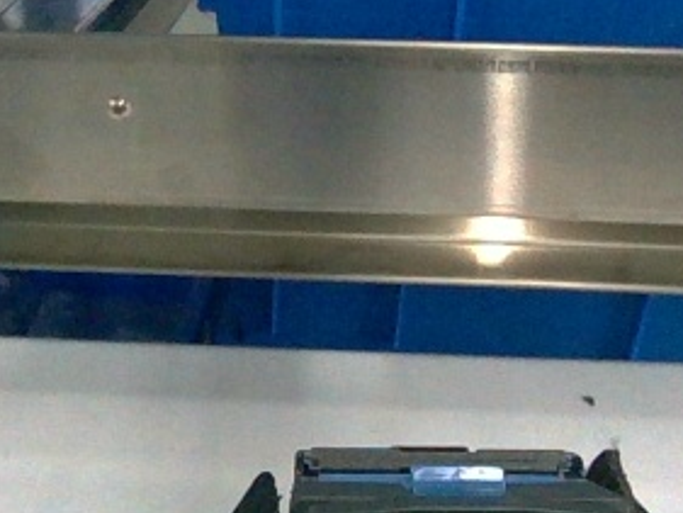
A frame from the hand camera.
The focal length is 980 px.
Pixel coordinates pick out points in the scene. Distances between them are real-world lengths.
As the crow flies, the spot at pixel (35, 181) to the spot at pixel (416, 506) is 312 millimeters.
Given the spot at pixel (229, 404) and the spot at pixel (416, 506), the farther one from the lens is the spot at pixel (229, 404).
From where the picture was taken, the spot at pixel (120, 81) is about 346 millimeters away.
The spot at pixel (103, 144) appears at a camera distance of 363 millimeters.
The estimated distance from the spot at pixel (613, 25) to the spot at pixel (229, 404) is 233 millimeters.
